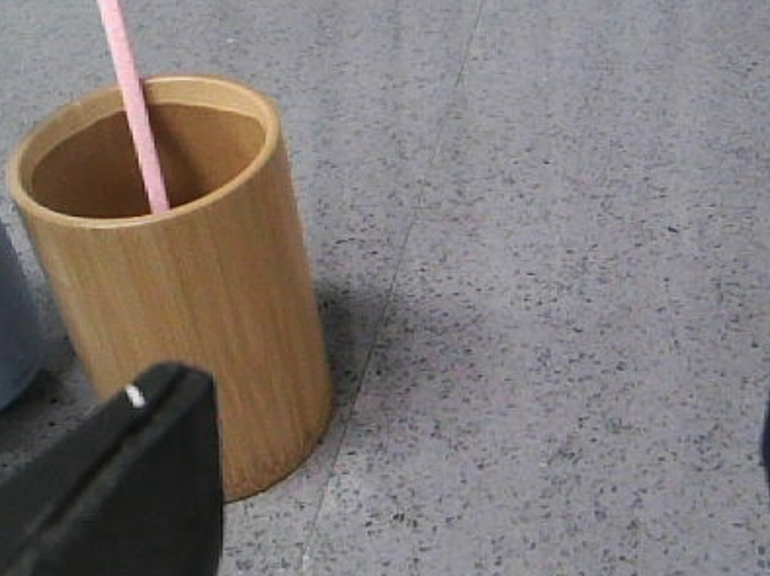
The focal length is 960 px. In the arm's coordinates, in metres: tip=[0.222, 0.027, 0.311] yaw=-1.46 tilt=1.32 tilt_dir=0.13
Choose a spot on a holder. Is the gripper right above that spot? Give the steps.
Holder: pixel (190, 282)
Going straight down, the gripper lands: below the picture
Gap right in the picture: about -0.093 m
Gap up in the picture: about 0.135 m
Picture right, in the arm's axes = (cos(yaw), sin(yaw)) = (cos(-1.46), sin(-1.46)) = (0.111, -0.994)
Picture up, in the arm's axes = (-sin(yaw), cos(yaw)) = (0.994, 0.111)
Move = gap right * picture right + gap up * picture up = -0.093 * (0.111, -0.994) + 0.135 * (0.994, 0.111) = (0.124, 0.107) m
Goal = tip + move = (0.222, 0.027) + (0.124, 0.107) = (0.346, 0.134) m
Distance to move = sqrt(0.124^2 + 0.107^2) = 0.164 m
Lined up (within 0.02 m)? 0.164 >= 0.02, so no
